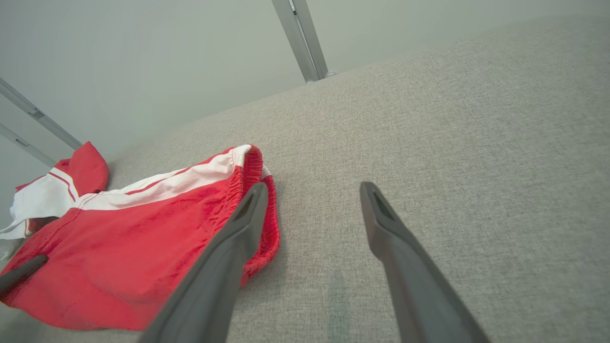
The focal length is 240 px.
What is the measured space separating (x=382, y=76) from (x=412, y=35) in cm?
40.1

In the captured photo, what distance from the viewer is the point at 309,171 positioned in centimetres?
21.1

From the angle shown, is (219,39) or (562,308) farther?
(219,39)

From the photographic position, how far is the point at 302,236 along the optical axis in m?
0.17

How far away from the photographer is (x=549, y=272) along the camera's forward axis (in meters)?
0.11

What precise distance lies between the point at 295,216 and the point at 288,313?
0.07 metres

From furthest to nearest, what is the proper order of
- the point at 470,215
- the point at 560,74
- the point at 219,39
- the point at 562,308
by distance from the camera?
1. the point at 219,39
2. the point at 560,74
3. the point at 470,215
4. the point at 562,308

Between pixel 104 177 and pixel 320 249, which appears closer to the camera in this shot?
pixel 320 249

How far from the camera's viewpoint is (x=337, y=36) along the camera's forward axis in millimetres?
565

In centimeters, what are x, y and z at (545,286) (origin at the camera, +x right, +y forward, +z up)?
(11.7, 10.8, -4.7)

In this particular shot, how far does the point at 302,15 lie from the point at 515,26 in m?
0.44

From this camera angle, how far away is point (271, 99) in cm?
35.8

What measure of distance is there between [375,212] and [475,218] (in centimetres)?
8.9

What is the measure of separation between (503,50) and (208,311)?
1.087 feet

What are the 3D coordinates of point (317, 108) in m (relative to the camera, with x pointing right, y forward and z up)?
(0.013, 0.279, 0.097)

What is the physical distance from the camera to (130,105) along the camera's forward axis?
727 millimetres

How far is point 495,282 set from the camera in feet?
0.38

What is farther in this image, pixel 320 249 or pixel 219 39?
pixel 219 39

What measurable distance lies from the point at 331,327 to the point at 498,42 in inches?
12.71

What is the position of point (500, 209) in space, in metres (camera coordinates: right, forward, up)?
(0.116, 0.137, -0.012)

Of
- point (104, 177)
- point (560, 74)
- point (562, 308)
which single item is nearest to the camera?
point (562, 308)

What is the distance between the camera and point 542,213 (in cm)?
12.7

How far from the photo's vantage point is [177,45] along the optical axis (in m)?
0.59
